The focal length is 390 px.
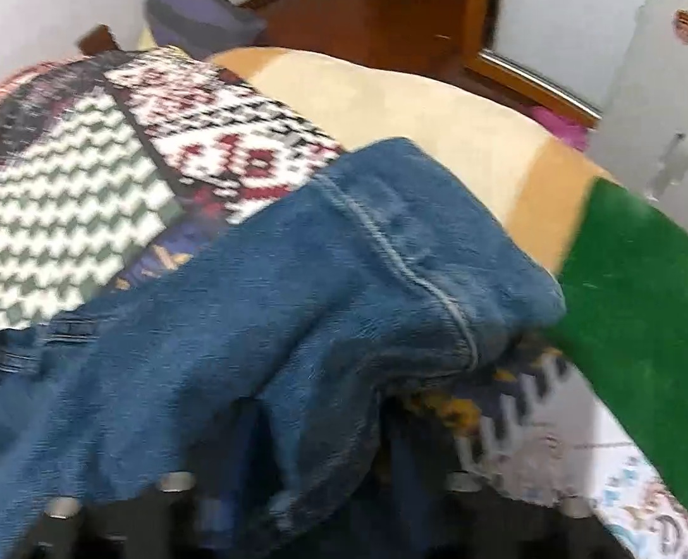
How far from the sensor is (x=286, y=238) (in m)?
0.123

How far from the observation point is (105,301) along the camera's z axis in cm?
15.6

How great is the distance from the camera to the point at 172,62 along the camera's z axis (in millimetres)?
266

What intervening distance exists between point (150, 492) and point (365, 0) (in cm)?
184.9

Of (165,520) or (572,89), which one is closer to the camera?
(165,520)

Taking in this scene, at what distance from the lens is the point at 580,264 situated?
131mm

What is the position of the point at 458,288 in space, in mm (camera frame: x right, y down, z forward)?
(33, 2, 110)

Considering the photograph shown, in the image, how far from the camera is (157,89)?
0.240 m

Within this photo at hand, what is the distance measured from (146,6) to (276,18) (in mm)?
559

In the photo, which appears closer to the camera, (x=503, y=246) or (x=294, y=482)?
(x=294, y=482)

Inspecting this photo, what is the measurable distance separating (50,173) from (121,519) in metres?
0.266

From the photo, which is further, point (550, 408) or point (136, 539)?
point (550, 408)

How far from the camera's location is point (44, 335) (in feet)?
0.470

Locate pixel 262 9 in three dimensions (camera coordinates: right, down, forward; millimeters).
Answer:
(-336, -1216, 1406)

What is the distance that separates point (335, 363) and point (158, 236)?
0.401 feet

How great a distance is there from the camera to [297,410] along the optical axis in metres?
0.100

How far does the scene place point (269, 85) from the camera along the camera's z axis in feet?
0.689

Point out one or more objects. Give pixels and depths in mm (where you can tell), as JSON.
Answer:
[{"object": "patchwork quilt", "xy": [66, 174], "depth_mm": 216}, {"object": "blue denim jacket", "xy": [169, 359]}]
